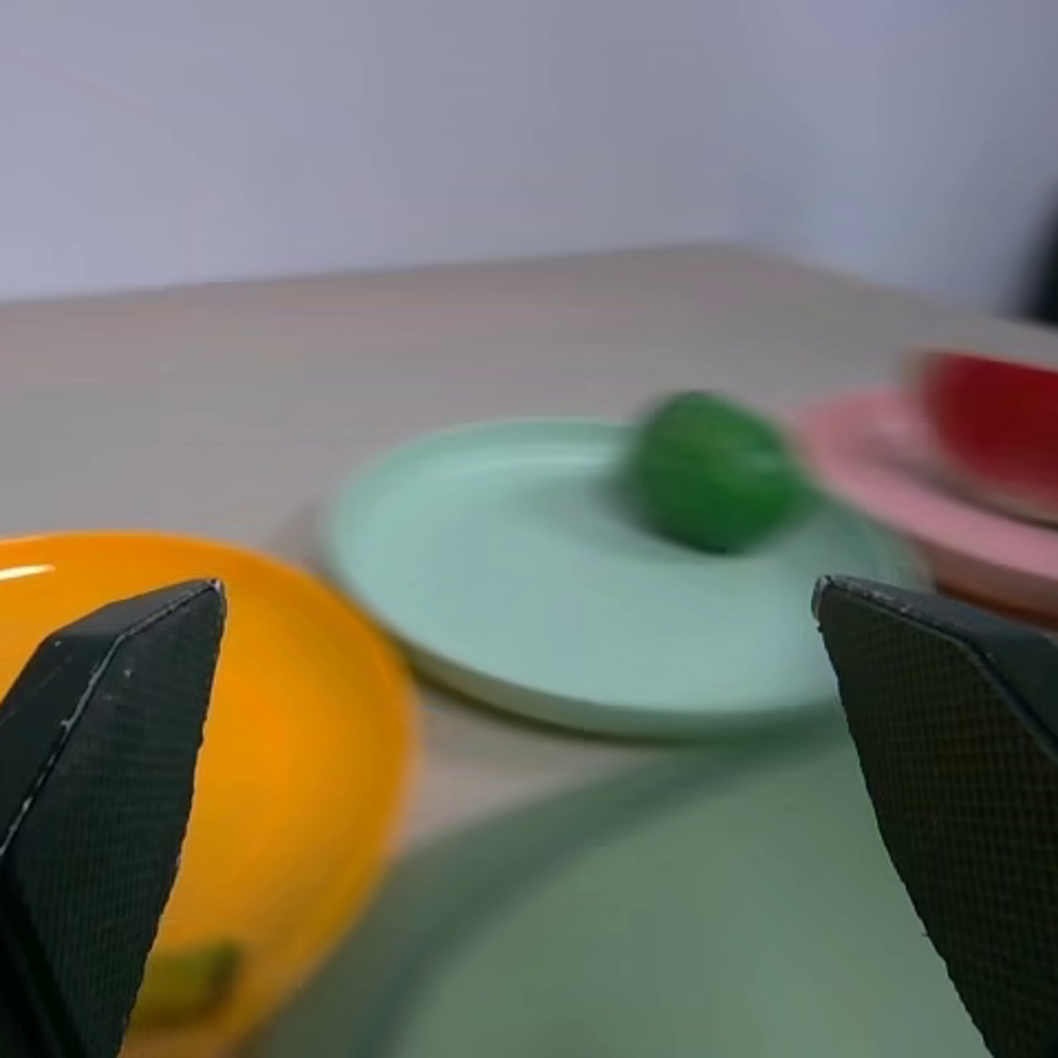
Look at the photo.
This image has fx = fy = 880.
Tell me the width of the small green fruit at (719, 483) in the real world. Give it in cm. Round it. It's about 6 cm across.
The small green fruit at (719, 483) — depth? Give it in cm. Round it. Roughly 31 cm from the viewpoint.
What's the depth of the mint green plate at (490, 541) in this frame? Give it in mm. The camera is 338 mm from the mint green plate at (490, 541).
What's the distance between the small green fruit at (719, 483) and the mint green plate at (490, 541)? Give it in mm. I get 87 mm.
